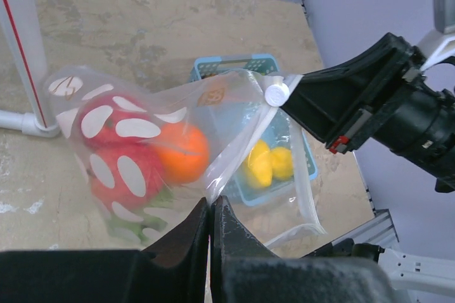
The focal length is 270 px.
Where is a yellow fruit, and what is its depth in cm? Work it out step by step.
Pixel: (280, 153)
Endpoints: (281, 146), (283, 180)
Size in the image = √((283 − 281)² + (180 − 146)²) = 34 px
Physical size ≈ 7.3 cm
Depth = focal length × physical size ÷ size in the image = 270 × 7.3 ÷ 34 = 58.0 cm
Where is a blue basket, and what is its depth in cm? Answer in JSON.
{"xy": [209, 66], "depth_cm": 54.4}
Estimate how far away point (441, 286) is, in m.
0.435
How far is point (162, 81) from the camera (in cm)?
56.2
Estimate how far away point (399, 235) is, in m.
0.802
